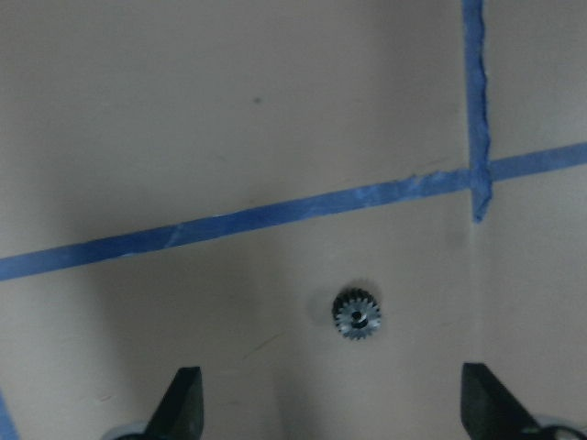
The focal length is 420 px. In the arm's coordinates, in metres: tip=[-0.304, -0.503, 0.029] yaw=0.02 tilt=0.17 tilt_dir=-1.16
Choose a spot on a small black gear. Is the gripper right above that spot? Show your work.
Small black gear: pixel (355, 307)
Spot straight below the gripper: (317, 325)
Error right in the picture ≈ 0.017 m
Error up in the picture ≈ 0.009 m
Picture right, in the arm's axes = (cos(yaw), sin(yaw)) = (cos(0.02), sin(0.02)) = (1.000, 0.020)
Picture up, in the arm's axes = (-sin(yaw), cos(yaw)) = (-0.020, 1.000)
Move = error right * picture right + error up * picture up = 0.017 * (1.000, 0.020) + 0.009 * (-0.020, 1.000) = (0.017, 0.009) m
New position = tip + move = (-0.304, -0.503) + (0.017, 0.009) = (-0.287, -0.494) m
Length of the move = sqrt(0.017^2 + 0.009^2) = 0.019 m
Lined up (within 0.02 m)? 0.019 < 0.02, so yes
